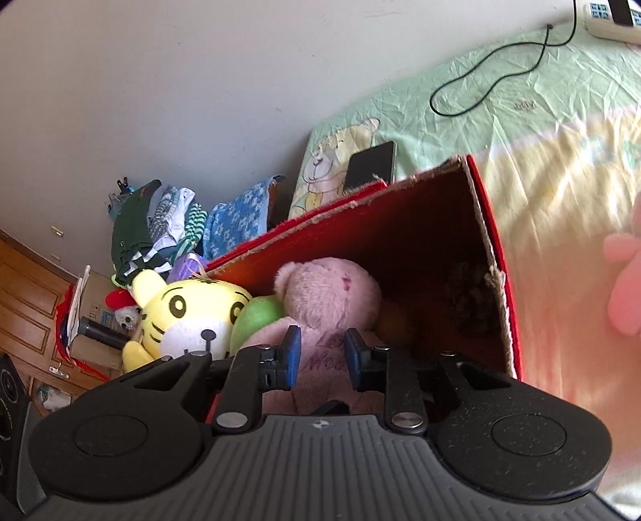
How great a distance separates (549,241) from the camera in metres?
0.197

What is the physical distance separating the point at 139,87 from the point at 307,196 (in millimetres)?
483

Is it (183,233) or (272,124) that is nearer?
(272,124)

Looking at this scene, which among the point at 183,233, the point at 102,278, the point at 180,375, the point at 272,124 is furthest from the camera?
the point at 102,278

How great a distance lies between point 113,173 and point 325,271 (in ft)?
3.073

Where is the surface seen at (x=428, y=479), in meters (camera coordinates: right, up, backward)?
(0.018, -0.037, -0.039)

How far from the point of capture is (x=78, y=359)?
0.814 m

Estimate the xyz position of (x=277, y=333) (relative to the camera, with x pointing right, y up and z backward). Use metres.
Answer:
(-0.021, -0.033, -0.135)

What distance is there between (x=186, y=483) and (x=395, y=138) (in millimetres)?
423

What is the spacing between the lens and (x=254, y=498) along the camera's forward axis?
36 mm

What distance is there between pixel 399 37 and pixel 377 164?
25.1 cm

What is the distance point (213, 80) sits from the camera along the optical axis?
0.490 m

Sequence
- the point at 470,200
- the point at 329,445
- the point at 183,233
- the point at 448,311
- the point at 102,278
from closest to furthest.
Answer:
the point at 329,445 → the point at 470,200 → the point at 448,311 → the point at 183,233 → the point at 102,278

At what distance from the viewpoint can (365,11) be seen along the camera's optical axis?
1.150ft

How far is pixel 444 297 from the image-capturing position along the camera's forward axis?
9.02 inches

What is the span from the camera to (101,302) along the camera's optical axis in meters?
0.922

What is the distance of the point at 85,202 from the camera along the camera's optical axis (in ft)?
2.919

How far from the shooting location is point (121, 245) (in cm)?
59.6

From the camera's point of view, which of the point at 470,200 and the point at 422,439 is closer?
the point at 422,439

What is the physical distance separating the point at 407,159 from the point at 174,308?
0.306 meters

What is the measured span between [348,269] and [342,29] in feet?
1.486

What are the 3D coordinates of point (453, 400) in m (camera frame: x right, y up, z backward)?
(0.033, -0.036, -0.065)

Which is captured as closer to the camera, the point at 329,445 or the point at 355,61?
the point at 329,445
